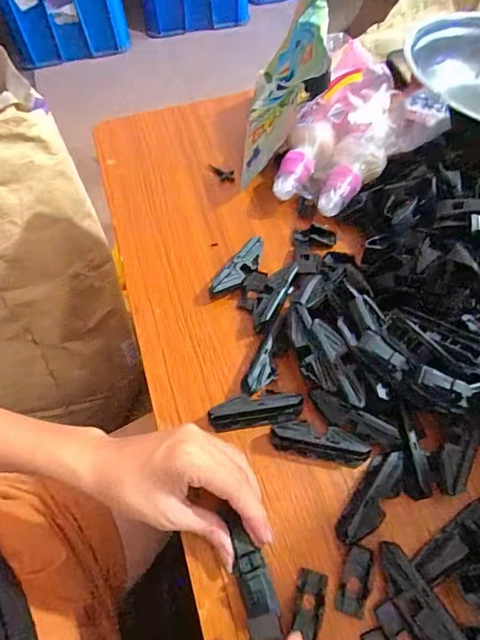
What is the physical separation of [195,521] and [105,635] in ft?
0.75

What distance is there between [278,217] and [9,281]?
0.46 meters

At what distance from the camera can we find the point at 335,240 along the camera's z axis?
428mm

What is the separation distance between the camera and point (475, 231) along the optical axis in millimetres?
373

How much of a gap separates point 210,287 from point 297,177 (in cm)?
13.8

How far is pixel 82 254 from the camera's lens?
2.354 ft

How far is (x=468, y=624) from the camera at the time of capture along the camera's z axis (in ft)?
0.89

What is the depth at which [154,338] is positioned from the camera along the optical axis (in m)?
0.39

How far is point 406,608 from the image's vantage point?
28.1 cm

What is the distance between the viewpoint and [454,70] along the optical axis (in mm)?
506

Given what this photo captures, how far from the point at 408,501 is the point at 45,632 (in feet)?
1.00

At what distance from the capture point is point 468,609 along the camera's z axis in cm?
27.3

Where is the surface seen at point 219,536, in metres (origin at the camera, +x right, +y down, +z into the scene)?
(-0.013, 0.139, 0.291)

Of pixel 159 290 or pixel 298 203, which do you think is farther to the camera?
pixel 298 203

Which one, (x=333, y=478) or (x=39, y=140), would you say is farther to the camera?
(x=39, y=140)

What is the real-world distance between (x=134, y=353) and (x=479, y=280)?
644 mm

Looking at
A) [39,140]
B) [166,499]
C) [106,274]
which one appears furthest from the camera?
[106,274]

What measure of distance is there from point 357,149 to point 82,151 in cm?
129.6

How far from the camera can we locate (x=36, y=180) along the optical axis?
62.2 centimetres

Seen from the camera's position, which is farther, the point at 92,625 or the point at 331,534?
the point at 92,625

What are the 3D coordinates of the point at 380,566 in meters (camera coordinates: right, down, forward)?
(0.092, 0.161, 0.296)

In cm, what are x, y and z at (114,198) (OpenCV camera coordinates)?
(-13.4, -12.9, 47.9)

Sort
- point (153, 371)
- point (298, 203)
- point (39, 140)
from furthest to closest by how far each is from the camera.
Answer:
point (39, 140) > point (298, 203) > point (153, 371)
